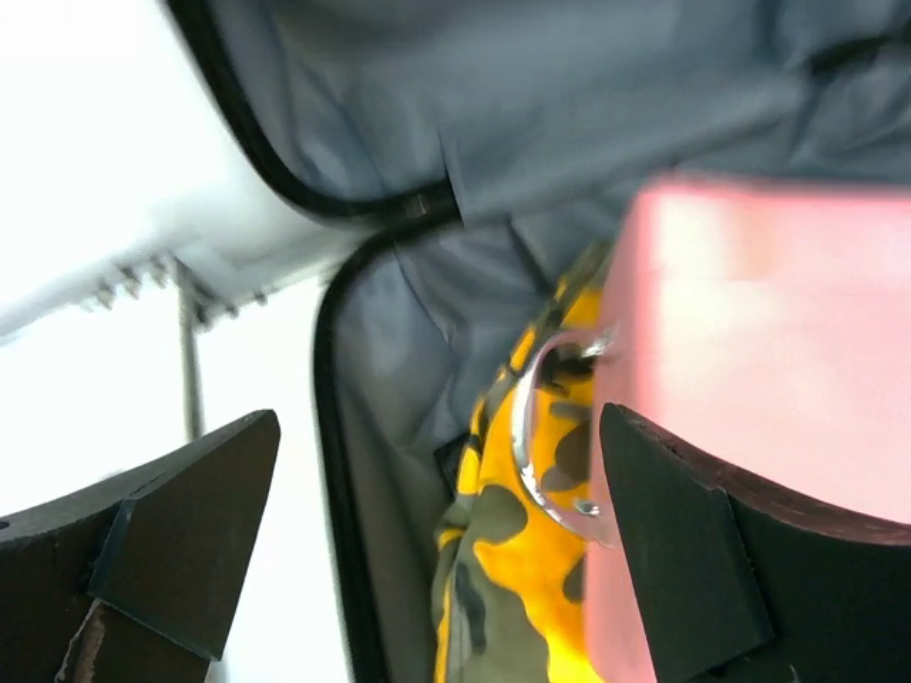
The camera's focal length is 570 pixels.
**Question:** With the gripper at the image centre, which of its sides is less likely to bump the pink case at (770, 327), right or left?
**Answer:** left

**Question:** Would the pink case at (770, 327) have to move leftward in the picture to reach its centre?
**Answer:** yes

